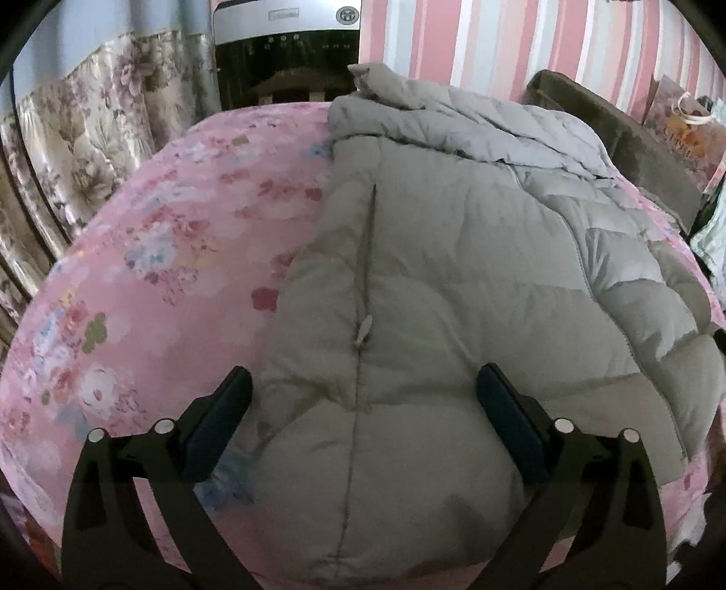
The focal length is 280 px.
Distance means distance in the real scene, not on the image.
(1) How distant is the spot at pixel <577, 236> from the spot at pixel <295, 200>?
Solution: 22.4 cm
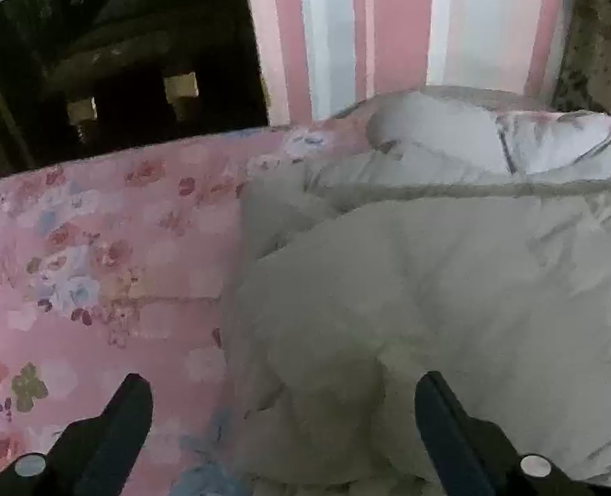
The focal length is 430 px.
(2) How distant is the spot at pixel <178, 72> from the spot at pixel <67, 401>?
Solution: 40.8 cm
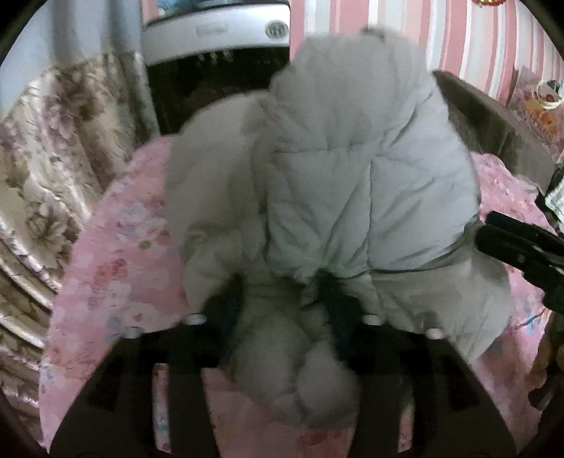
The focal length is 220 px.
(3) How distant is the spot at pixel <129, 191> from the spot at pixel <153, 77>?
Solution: 33.4 cm
